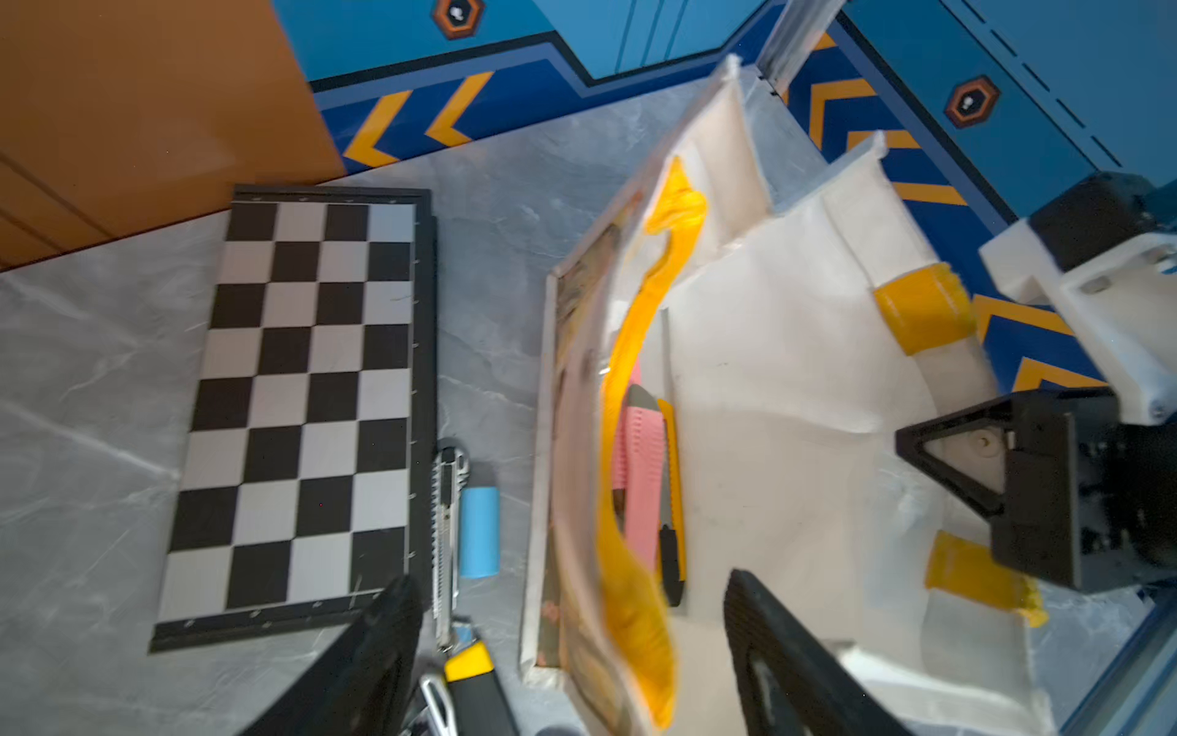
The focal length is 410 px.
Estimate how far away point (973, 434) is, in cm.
20.8
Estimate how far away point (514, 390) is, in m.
0.362
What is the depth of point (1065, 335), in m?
0.446
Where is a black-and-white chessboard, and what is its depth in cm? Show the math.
Position in the image: (300, 525)
Edges: (289, 630), (307, 187)
Size in the image = sqrt((307 - 289)^2 + (630 - 187)^2) = 443 px
Actual size: about 31.2 cm
Depth = focal length * actual size / size in the image = 410 * 31.2 / 443 = 28.9 cm
